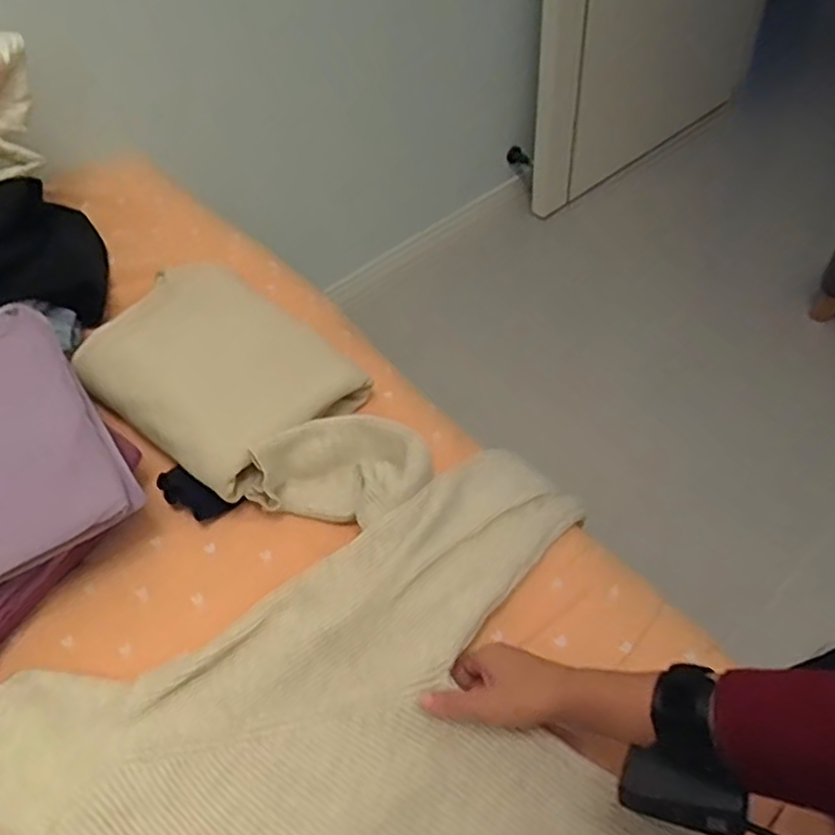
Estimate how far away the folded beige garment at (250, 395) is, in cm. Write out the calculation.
Edge pixels: (132, 307), (390, 511)
Physical size ≈ 34.1 cm
Size in the image = √((390 - 132)² + (511 - 307)²) = 329 px
Focal length ≈ 680 px
Distance from the camera = focal length × physical size / size in the image = 680 × 34.1 / 329 = 70.5 cm
